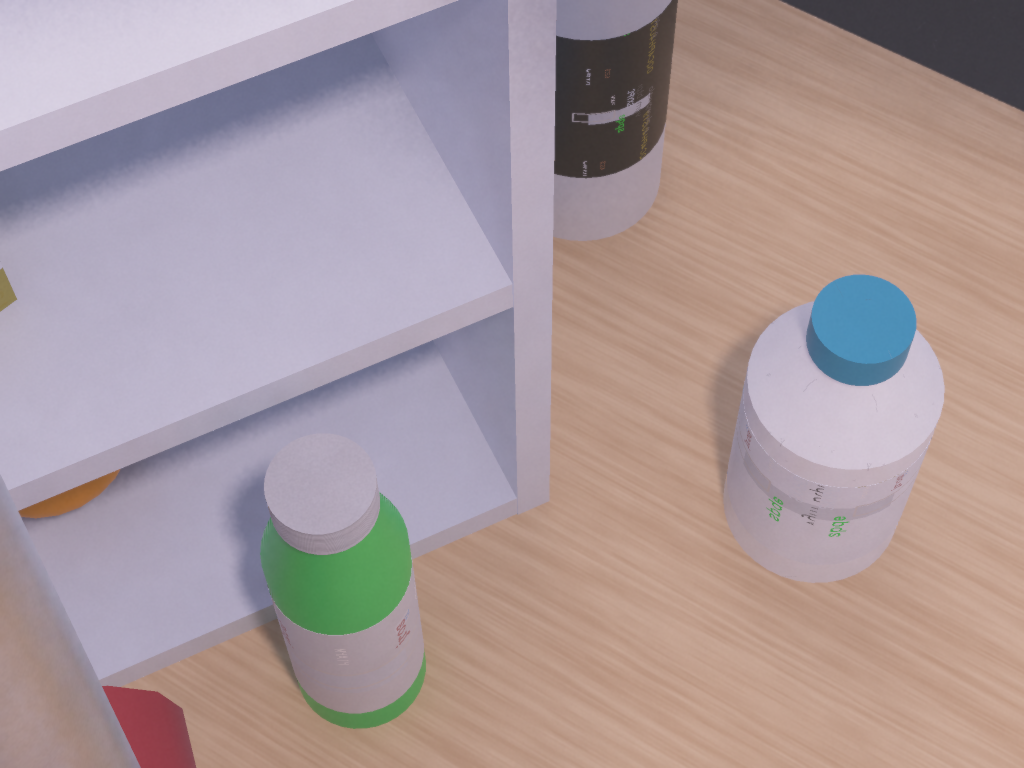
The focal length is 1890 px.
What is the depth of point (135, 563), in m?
0.627
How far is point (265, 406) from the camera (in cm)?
51.4
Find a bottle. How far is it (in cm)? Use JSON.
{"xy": [832, 431], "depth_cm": 55.6}
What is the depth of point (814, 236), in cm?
70.2
